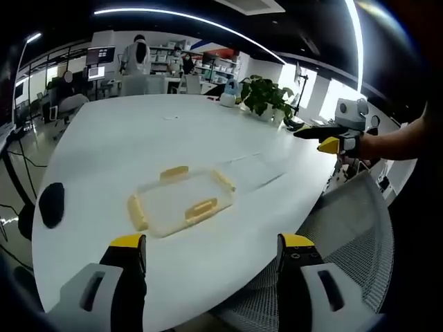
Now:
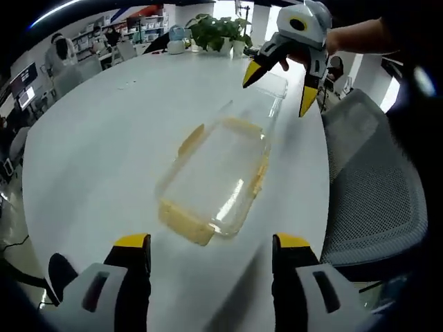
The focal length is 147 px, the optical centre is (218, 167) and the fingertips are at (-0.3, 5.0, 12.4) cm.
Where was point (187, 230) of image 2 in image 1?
[135, 218]
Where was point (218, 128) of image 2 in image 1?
[204, 176]
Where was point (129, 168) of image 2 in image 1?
[132, 170]
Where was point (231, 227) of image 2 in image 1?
[159, 232]
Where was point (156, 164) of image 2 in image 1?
[147, 177]
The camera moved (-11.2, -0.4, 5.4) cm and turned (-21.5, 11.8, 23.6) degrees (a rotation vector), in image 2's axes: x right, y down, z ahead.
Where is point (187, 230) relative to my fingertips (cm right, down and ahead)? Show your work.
Same point in image 1: (135, 218)
Lens distortion: too large to triangulate
Depth ~ 14.4 cm
Right of the camera ~ -3.4 cm
Down from the camera ~ 6.7 cm
Offset = (right, down, depth) - fingertips = (-3.4, 6.7, 14.4) - (-0.3, 5.0, 12.4) = (-3.1, 1.7, 2.0) cm
Between the fingers? no
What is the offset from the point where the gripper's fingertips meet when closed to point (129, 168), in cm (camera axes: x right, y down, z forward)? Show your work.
Same point in image 1: (132, 170)
Lens distortion: too large to triangulate
Depth ~ 18.4 cm
Right of the camera ~ -12.8 cm
Down from the camera ~ 0.1 cm
Offset = (right, down, depth) - fingertips = (-12.8, 0.1, 18.4) - (-0.3, 5.0, 12.4) = (-12.5, -4.9, 6.0) cm
Between the fingers? no
